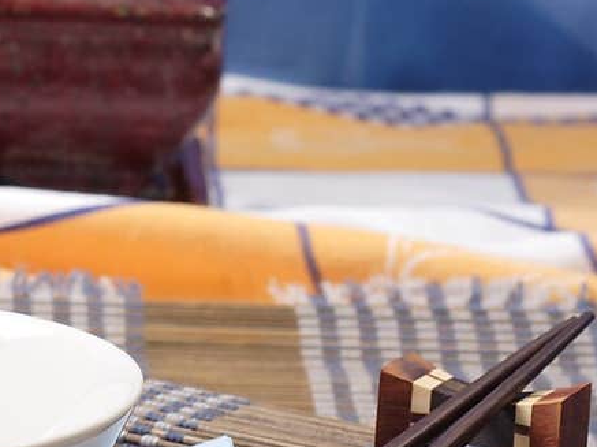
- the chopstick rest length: 0.047 m
